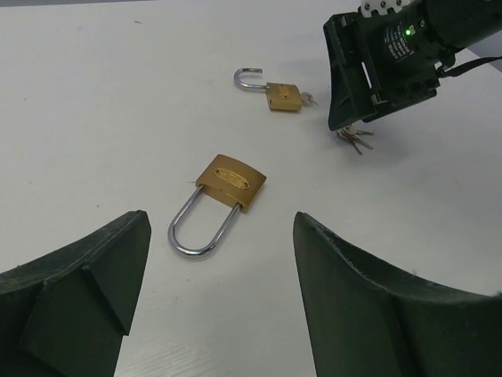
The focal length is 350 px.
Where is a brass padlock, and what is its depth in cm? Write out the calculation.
Pixel: (231, 182)
Opposite edges: (192, 195), (232, 220)
Size in pixels = √((232 - 192)² + (220 - 195)²) = 47 px
Actual size ≈ 4.6 cm
Distance = focal length × actual size / size in pixels = 350 × 4.6 / 47 = 34.3 cm
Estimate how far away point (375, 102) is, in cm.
32.4
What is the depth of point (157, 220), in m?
0.316
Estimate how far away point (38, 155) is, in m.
0.345
